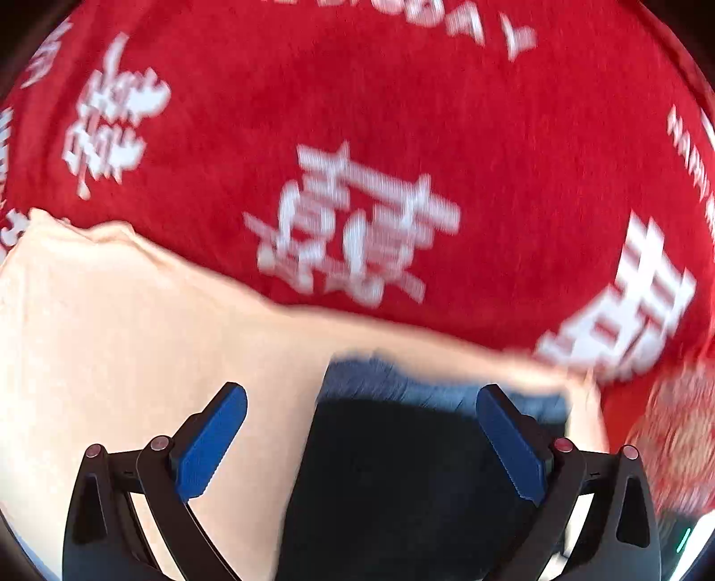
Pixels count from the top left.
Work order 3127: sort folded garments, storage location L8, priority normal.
does the waistband near (402, 376) exceed 10 cm in distance from the camera
Answer yes or no. Yes.
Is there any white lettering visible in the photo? Yes, there is.
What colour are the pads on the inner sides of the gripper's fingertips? Blue
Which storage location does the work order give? L8
How far does point (473, 294) lie from the point of view of this shot (cm)? Round it. 25 cm.
In the actual world, point (275, 186) is how far from point (262, 199) (cm)? Round it. 2 cm.
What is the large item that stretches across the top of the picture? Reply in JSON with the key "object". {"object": "red fabric with white printed designs"}
What is the distance between the waistband near (402, 376) and point (415, 211), measured point to point (cm)? Round it. 13 cm.
